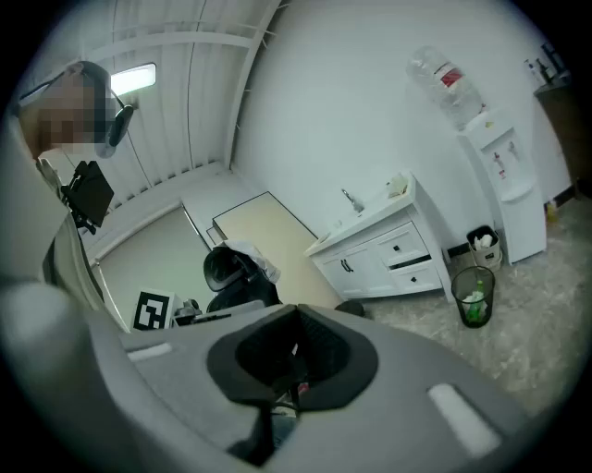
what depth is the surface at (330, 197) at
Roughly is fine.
5 feet
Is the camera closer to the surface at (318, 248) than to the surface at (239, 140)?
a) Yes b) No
a
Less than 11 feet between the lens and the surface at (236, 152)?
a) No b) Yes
b
